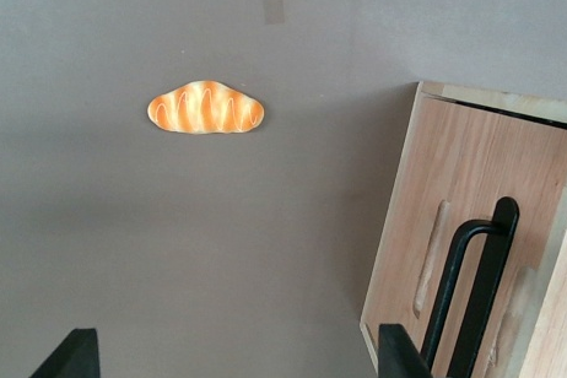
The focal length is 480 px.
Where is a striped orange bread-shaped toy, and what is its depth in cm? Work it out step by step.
Location: (203, 106)
Edge pixels: (149, 107), (263, 107)
Size in the image = 263 − 149 = 114 px
Real size ≈ 13.4 cm
Depth = focal length × real size ÷ size in the image = 480 × 13.4 ÷ 114 = 56.4 cm
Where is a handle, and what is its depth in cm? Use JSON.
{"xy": [497, 228], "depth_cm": 34.6}
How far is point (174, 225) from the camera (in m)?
0.615
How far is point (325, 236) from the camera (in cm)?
62.2
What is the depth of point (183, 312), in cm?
63.9
